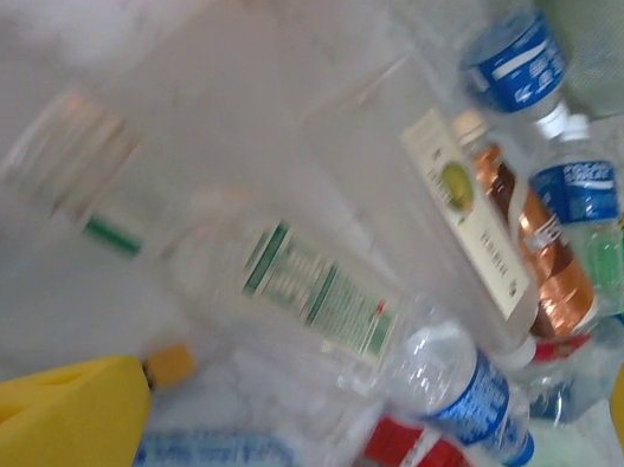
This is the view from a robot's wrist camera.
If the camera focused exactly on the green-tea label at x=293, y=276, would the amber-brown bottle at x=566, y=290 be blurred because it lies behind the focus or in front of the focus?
behind the focus

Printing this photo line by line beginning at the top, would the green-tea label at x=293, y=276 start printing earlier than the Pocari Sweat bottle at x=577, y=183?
no

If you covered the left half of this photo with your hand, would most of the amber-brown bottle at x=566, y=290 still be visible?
yes

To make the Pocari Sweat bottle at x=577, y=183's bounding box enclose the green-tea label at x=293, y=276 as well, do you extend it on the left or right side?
left

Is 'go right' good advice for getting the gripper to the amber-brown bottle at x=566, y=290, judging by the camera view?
yes

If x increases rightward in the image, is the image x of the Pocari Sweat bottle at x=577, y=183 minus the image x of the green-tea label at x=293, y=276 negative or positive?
positive

